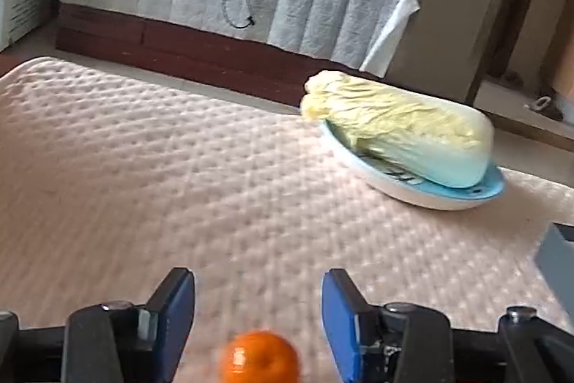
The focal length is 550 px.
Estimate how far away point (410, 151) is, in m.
0.527
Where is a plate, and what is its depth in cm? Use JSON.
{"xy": [437, 197], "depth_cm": 48.4}
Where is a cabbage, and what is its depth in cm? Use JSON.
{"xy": [400, 127], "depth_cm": 52.4}
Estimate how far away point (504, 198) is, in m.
0.580
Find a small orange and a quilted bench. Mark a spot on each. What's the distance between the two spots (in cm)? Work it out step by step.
Small orange: pixel (261, 369), depth ≈ 25.7 cm
Quilted bench: pixel (115, 201), depth ≈ 39.4 cm
Offset in the image plane ≈ 12.9 cm
Depth offset = 39.4 − 25.7 = 13.7 cm
Straight-line distance = √(offset in the image plane² + depth offset²) = √(12.9² + 13.7²) = 18.8 cm
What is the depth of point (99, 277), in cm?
32.1
